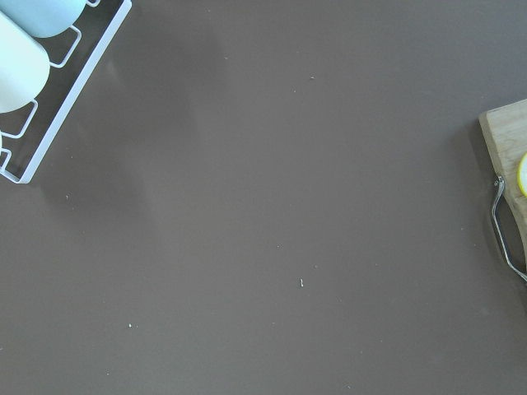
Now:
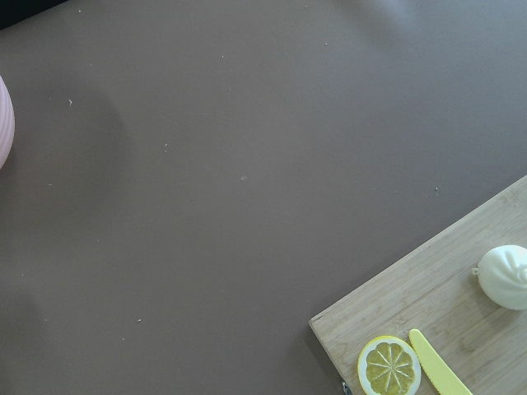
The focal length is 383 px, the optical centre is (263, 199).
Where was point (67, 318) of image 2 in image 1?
[245, 60]
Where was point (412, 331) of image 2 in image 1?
out of view
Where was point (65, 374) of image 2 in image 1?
[237, 111]
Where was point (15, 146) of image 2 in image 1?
out of view
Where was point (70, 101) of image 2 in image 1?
out of view
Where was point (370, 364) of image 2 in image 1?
out of view
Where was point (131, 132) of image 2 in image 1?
out of view
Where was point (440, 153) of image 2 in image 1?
out of view
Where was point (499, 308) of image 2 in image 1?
out of view
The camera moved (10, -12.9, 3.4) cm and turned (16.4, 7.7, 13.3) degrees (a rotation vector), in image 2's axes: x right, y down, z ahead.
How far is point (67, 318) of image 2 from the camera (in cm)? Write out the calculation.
Match in image 1: (245, 60)
Lens distortion: small
Without the rotation = (245, 60) rotated by (-16.4, -7.7, -13.3) degrees = (177, 186)
Disparity in y = 186 - 318 = -132 px
Pixels from centre = 186 - 199 = -13 px
Depth = (focal length * move down - pixels from centre * move ahead) / disparity = (383 * (-12.9) - (-13) * 3.4) / (-132) = (-4940.7 - (-44.2)) / (-132) = -4896.5 / (-132) = 37.1 cm
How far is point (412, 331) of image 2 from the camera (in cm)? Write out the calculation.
Match in image 1: out of view, so can't triangulate
Depth ≈ 36.2 cm
